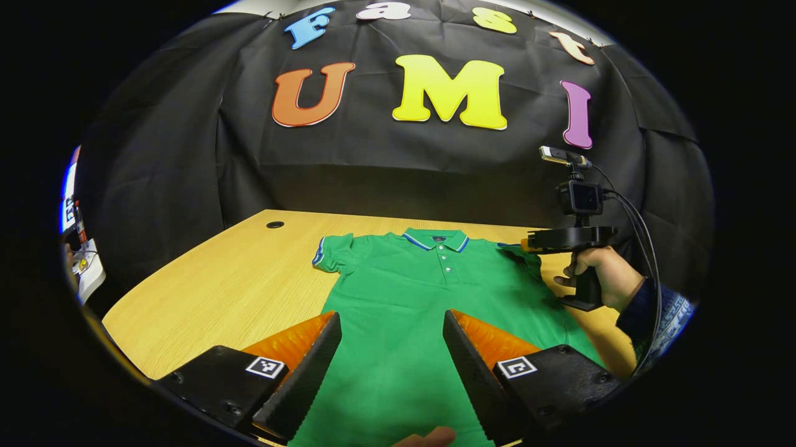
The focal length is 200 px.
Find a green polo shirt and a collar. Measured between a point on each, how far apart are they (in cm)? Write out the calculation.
Green polo shirt: at (421, 272), depth ≈ 36.7 cm
Collar: at (418, 236), depth ≈ 50.0 cm
Offset in the image plane ≈ 7.0 cm
Depth offset = 50.0 − 36.7 = 13.3 cm
Straight-line distance = √(offset in the image plane² + depth offset²) = √(7.0² + 13.3²) = 15.0 cm
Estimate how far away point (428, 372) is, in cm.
16.3
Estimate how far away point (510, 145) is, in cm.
48.8
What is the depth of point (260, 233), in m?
0.48
